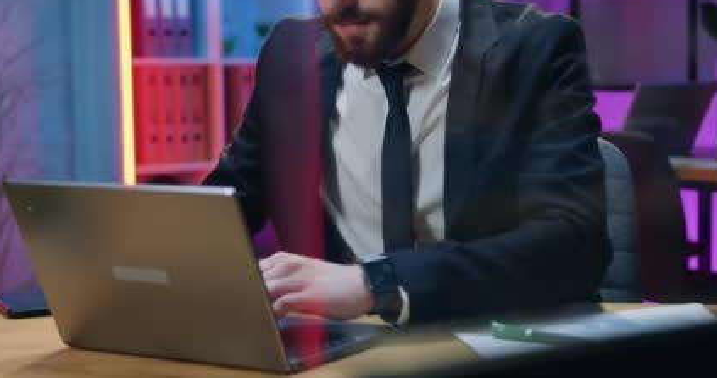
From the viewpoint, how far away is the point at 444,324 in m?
1.47

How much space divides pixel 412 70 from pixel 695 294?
253 centimetres

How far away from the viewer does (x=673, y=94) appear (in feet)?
15.3

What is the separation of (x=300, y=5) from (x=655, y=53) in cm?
226

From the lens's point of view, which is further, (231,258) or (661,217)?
(661,217)

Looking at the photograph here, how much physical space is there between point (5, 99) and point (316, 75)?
2.78 meters

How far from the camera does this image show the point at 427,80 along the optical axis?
5.87 feet

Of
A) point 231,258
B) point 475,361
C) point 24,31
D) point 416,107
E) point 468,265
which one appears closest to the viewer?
point 475,361

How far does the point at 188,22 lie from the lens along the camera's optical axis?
4.63 m

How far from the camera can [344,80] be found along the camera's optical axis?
73.2 inches

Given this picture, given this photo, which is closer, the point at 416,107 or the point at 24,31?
the point at 416,107

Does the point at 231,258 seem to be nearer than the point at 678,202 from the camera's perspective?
Yes

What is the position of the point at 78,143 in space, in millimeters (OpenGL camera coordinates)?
(-1066, 174, -4628)

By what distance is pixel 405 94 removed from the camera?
1790 millimetres

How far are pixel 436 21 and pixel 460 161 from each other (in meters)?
0.22

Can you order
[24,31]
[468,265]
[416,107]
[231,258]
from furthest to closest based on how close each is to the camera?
[24,31], [416,107], [468,265], [231,258]

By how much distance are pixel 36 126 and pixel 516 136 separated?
3.16 meters

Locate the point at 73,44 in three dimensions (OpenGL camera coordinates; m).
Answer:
(-1.07, 0.54, -4.58)

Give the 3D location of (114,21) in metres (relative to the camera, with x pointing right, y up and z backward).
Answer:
(-0.88, 0.61, -4.40)

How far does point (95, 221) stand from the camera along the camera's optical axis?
1.27 m

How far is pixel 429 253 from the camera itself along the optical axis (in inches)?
58.2

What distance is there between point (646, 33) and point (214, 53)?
2.79 metres

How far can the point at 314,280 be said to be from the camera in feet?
4.54
